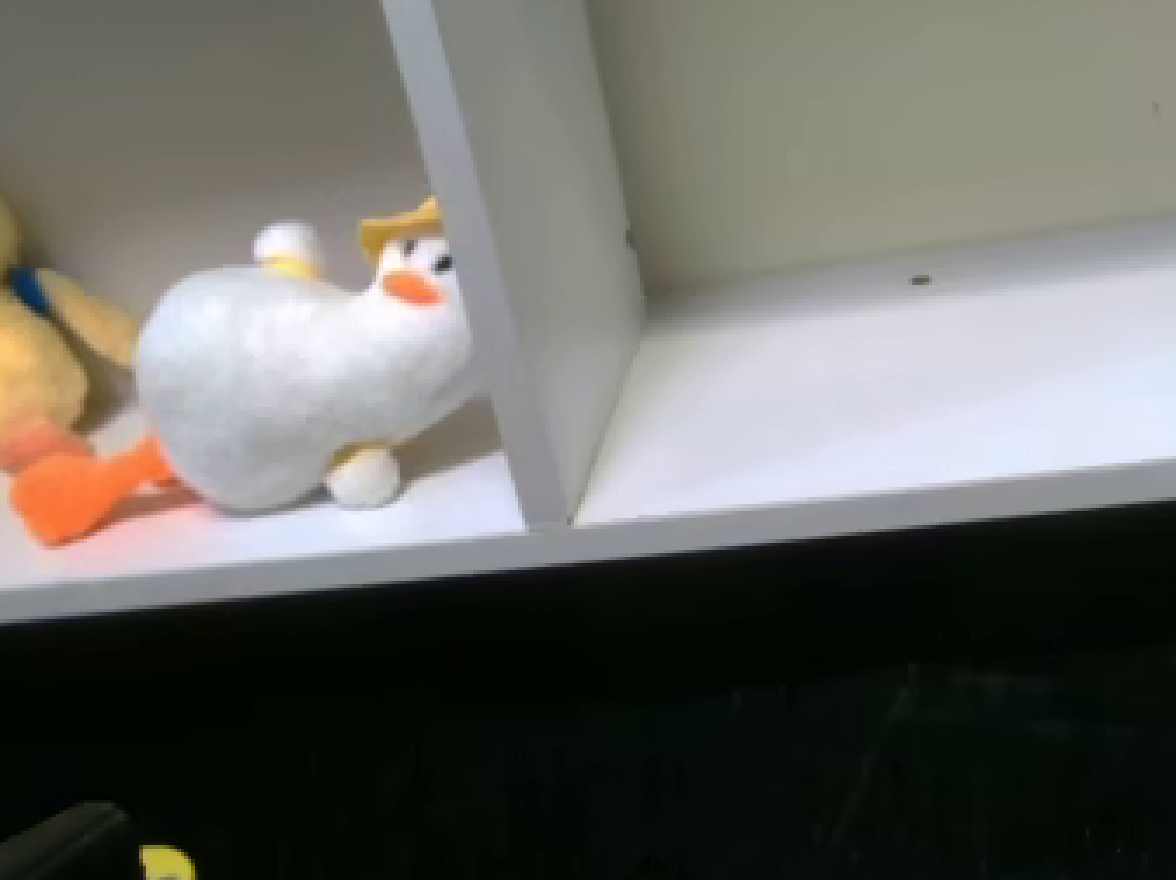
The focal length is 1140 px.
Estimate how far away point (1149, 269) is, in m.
0.418
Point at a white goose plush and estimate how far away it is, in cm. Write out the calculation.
Location: (297, 373)
Endpoints: (217, 268), (255, 508)
Apparent span = √((255 - 217)² + (508 - 268)²) = 243 px
Real span ≈ 7.5 cm
Distance from the camera = focal length · real span / apparent span = 1140 · 7.5 / 243 = 35.2 cm
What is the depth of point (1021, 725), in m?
0.344
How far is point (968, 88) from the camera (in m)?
0.452
